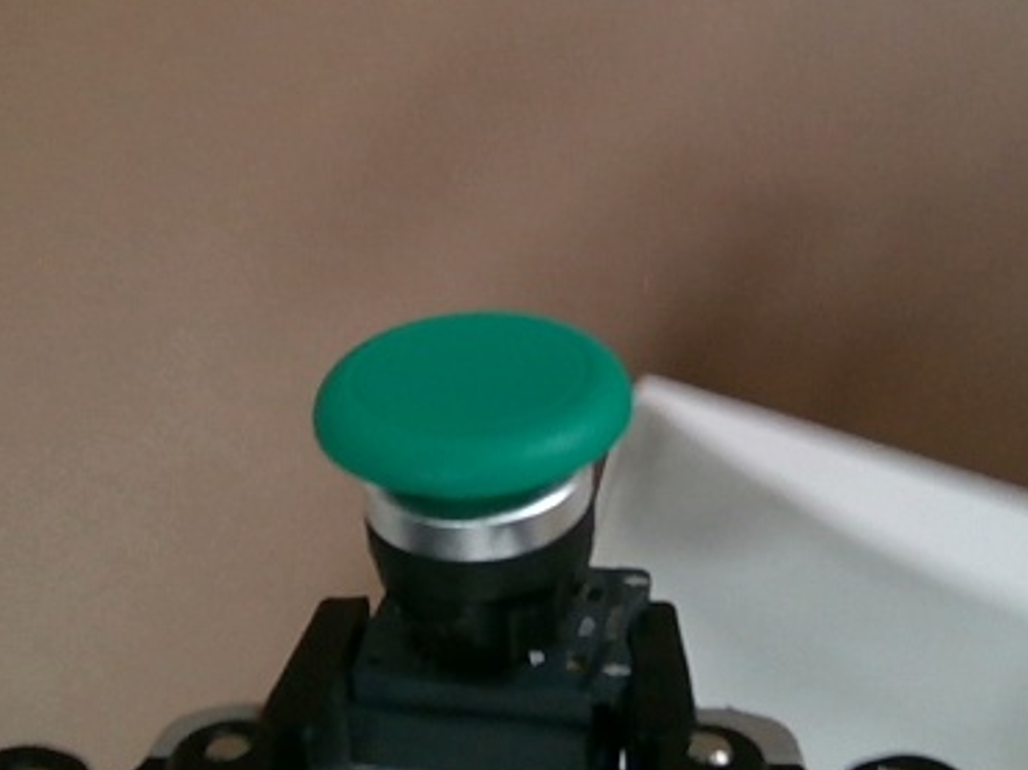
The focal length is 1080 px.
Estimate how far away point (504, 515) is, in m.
0.12
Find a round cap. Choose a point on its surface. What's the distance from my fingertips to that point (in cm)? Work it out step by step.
Where the fingertips would meet: pixel (503, 668), depth ≈ 16.4 cm
Round cap: pixel (465, 412), depth ≈ 12.5 cm
Forward = object depth − fingertip depth = 12.5 − 16.4 = -3.9 cm
Right of the fingertips ≈ -0.2 cm
Down from the fingertips ≈ -4.4 cm
Distance = √(forward² + right² + down²) = √((-3.9)² + (-0.2)² + (-4.4)²) = 5.9 cm
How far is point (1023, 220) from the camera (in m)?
0.32
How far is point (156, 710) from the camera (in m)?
0.44
